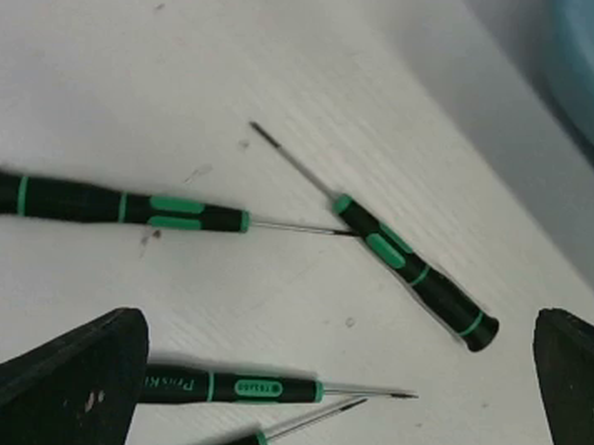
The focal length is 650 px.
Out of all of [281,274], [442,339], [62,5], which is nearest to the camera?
[62,5]

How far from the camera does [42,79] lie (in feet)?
0.848

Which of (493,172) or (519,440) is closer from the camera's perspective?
(493,172)

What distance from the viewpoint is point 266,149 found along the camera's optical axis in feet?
0.917

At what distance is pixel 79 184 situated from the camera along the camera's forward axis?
0.258 meters

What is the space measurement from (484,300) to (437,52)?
0.120m

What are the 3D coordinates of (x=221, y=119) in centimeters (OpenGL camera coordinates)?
(-3.0, 4.2, -27.4)

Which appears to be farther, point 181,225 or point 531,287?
point 531,287

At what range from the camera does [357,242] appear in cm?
29.3

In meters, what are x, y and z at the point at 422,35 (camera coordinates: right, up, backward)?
(0.056, 0.083, -0.289)

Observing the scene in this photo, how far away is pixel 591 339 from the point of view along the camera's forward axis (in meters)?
0.113

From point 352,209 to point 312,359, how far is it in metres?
0.071

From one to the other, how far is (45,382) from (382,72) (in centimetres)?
21.6

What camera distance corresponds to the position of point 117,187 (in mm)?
269

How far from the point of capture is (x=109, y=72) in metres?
0.263

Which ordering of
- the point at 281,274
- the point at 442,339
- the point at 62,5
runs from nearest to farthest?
the point at 62,5 < the point at 281,274 < the point at 442,339

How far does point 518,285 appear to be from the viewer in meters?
0.315

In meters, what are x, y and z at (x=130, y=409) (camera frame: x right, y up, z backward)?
(-0.036, -0.041, -0.145)

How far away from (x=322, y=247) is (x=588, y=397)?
187mm

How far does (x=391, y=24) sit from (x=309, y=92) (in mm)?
48

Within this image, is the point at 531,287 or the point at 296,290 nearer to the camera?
the point at 296,290

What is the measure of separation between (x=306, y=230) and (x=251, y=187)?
1.19 inches

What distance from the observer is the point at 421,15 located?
0.943ft
